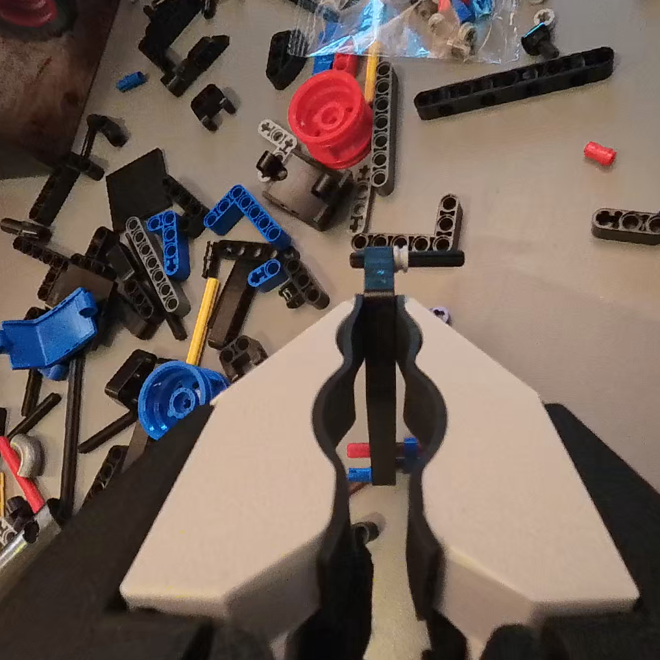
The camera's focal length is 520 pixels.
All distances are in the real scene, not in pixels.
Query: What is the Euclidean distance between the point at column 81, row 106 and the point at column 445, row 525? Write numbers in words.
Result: Thirty centimetres.
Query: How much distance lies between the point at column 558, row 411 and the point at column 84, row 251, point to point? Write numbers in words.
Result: Twenty-five centimetres.
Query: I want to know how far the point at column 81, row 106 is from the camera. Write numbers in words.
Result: Thirty centimetres.
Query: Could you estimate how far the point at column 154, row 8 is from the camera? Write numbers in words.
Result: Twenty-nine centimetres.
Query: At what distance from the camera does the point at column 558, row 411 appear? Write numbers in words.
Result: Nine centimetres.
